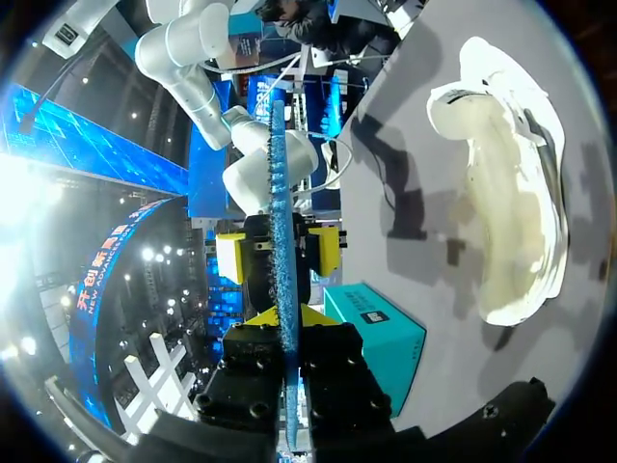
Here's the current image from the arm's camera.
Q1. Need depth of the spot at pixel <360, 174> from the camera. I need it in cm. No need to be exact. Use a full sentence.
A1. The z-distance from the camera to the spot at pixel <360, 174> is 65 cm.

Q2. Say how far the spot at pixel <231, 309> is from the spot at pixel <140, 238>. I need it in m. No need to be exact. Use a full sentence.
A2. The segment joining the spot at pixel <231, 309> and the spot at pixel <140, 238> has a length of 3.85 m.

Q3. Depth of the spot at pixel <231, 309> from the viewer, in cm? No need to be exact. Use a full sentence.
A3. The camera is separated from the spot at pixel <231, 309> by 636 cm.

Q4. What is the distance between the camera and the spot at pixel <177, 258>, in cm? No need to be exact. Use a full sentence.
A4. The camera is separated from the spot at pixel <177, 258> by 534 cm.

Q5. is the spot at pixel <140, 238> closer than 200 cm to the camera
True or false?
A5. false

